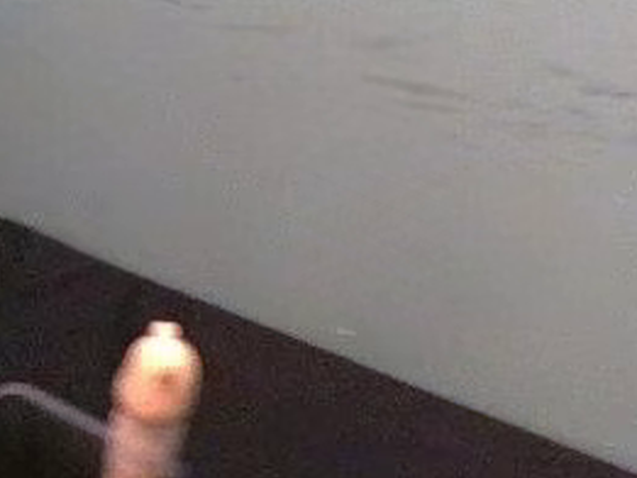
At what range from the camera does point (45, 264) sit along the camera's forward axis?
0.603 meters

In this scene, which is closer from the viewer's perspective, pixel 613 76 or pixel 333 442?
pixel 613 76

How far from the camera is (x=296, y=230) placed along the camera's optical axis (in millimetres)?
549

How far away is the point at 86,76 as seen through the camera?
0.597 meters

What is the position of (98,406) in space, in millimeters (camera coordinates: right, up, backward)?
(-110, -84, -473)

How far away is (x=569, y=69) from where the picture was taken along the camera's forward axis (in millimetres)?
442

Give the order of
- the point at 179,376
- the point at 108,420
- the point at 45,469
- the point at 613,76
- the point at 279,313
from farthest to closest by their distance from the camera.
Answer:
the point at 279,313
the point at 108,420
the point at 613,76
the point at 45,469
the point at 179,376

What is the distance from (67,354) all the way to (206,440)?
4.07 inches

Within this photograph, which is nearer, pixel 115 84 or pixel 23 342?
pixel 23 342

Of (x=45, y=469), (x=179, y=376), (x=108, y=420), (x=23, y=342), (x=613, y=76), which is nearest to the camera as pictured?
(x=179, y=376)

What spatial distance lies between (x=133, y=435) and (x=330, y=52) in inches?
12.55

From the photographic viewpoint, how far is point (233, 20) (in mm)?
529

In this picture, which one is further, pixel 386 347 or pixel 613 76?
pixel 386 347

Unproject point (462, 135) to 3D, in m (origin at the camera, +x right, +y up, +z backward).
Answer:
(0.071, 0.051, -0.479)

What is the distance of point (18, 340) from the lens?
0.520 m

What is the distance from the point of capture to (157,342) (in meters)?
0.219

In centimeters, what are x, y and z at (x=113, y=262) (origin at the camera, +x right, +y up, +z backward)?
(-13.6, -1.6, -63.4)

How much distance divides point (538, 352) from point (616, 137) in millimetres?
118

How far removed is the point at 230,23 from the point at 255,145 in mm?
68

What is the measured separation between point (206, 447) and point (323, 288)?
5.26 inches

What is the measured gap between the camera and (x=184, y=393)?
220mm

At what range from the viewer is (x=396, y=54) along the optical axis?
48.5 cm

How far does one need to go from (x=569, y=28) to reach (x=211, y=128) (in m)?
0.215
